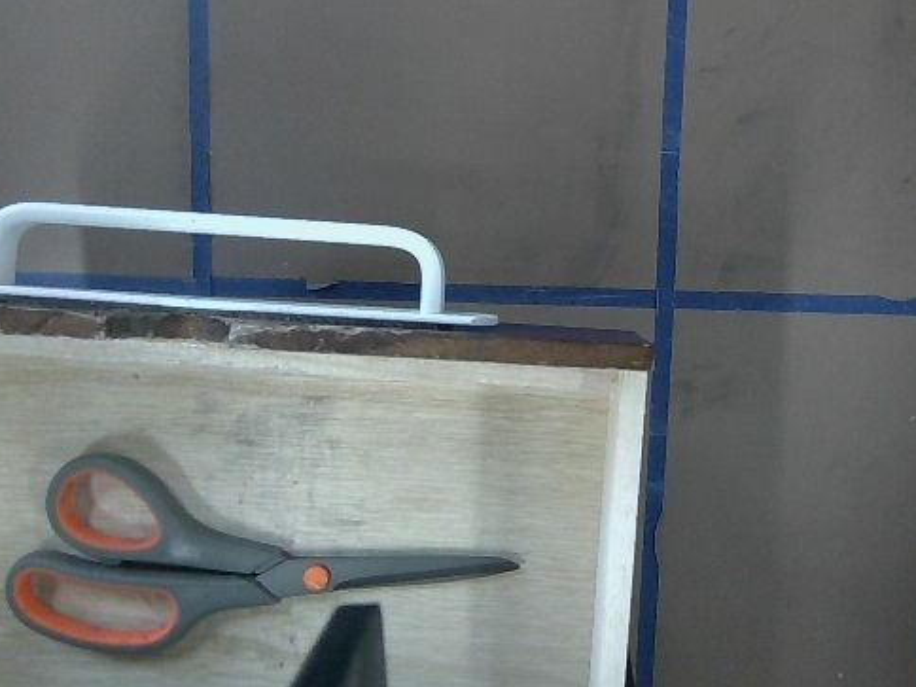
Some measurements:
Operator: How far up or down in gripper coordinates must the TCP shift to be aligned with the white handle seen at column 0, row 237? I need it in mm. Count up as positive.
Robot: 65
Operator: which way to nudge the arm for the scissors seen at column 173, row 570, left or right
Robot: left
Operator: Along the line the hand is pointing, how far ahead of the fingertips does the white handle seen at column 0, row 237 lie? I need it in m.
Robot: 0.162
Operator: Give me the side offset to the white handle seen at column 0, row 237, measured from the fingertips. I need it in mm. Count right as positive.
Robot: -221
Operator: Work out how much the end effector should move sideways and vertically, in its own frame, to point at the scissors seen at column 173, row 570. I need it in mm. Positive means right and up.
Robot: -175, -69
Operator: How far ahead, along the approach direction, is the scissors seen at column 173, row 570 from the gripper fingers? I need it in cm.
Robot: 18.6
